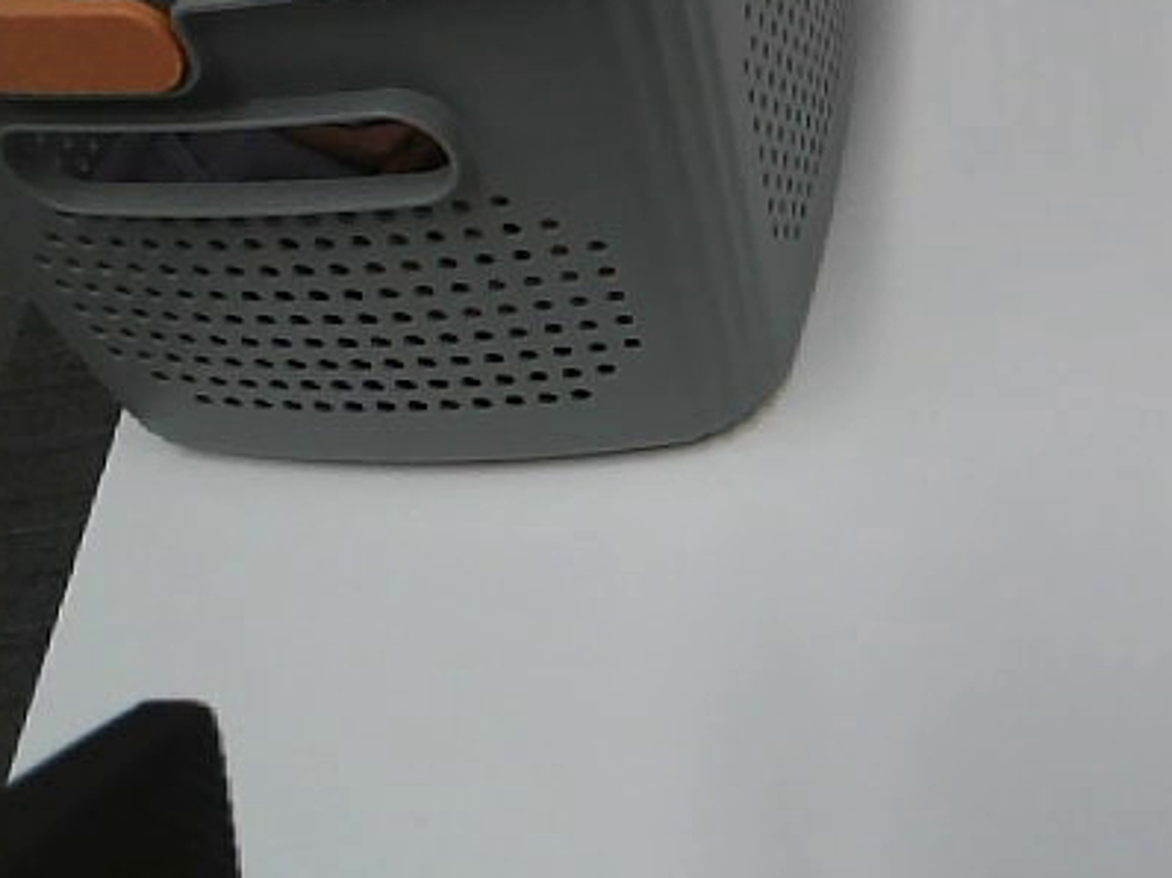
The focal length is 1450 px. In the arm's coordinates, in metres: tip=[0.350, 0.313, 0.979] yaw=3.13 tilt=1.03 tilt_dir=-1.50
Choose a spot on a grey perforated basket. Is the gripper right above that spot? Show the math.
Grey perforated basket: pixel (460, 275)
Going straight down, the gripper lands: below the image
Gap right in the image ≈ -0.114 m
Gap up in the image ≈ 0.226 m
Image right, in the arm's axes = (cos(yaw), sin(yaw)) = (cos(3.13), sin(3.13)) = (-1.000, 0.012)
Image up, in the arm's axes = (-sin(yaw), cos(yaw)) = (-0.012, -1.000)
Move = gap right × image right + gap up × image up = -0.114 × (-1.000, 0.012) + 0.226 × (-0.012, -1.000) = (0.111, -0.227) m
New position = tip + move = (0.350, 0.313) + (0.111, -0.227) = (0.461, 0.086) m
Distance to move = √(0.111² + (-0.227)²) = 0.253 m
Lined up (within 0.02 m)? 0.253 ≥ 0.02, so no
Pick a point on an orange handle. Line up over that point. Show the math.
Orange handle: pixel (30, 45)
Going straight down, the gripper lands: below the image
Gap right in the image ≈ -0.186 m
Gap up in the image ≈ 0.221 m
Image right, in the arm's axes = (cos(yaw), sin(yaw)) = (cos(3.13), sin(3.13)) = (-1.000, 0.012)
Image up, in the arm's axes = (-sin(yaw), cos(yaw)) = (-0.012, -1.000)
Move = gap right × image right + gap up × image up = -0.186 × (-1.000, 0.012) + 0.221 × (-0.012, -1.000) = (0.183, -0.223) m
New position = tip + move = (0.350, 0.313) + (0.183, -0.223) = (0.533, 0.090) m
Distance to move = √(0.183² + (-0.223)²) = 0.288 m
Lined up before the move (within 0.02 m)? 0.288 ≥ 0.02, so no
